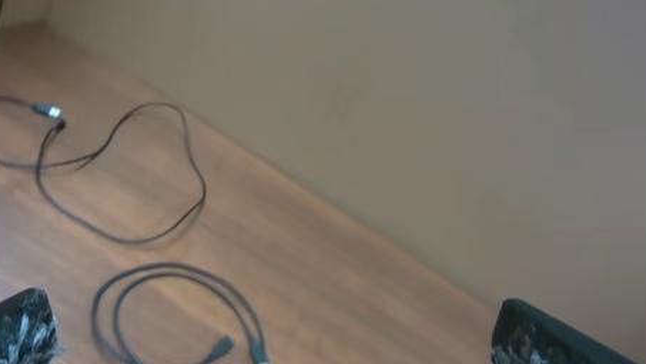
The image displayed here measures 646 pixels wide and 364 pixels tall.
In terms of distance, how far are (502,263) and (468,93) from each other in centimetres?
32.3

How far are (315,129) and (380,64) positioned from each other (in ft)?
0.508

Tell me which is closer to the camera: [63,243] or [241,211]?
[63,243]

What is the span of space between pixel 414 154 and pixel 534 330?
723mm

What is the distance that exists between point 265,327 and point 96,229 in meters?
0.229

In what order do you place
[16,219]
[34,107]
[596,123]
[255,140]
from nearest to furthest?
[16,219] → [34,107] → [596,123] → [255,140]

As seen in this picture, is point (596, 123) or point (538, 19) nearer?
point (538, 19)

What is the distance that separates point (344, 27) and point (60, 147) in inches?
17.73

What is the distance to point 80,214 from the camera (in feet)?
1.700

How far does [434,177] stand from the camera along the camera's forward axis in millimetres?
812

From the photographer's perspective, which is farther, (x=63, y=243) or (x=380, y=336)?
(x=380, y=336)

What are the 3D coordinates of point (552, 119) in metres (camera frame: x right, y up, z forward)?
(0.350, 0.098, 0.738)

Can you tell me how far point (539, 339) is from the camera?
8.6 centimetres

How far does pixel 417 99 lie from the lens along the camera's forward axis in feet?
2.478

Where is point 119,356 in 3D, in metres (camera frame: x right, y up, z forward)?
(-0.192, -0.163, 0.427)

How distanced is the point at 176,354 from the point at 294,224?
1.040 ft

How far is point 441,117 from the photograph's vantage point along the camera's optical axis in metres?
0.763

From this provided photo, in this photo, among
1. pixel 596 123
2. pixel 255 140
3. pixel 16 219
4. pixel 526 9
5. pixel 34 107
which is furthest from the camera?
pixel 255 140

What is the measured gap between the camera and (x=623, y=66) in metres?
0.690

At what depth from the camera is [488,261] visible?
86.9 cm

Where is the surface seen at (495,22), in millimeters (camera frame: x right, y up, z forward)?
(251, 234, 686)

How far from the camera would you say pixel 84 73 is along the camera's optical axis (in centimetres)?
72.9

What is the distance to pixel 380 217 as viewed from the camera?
863 mm
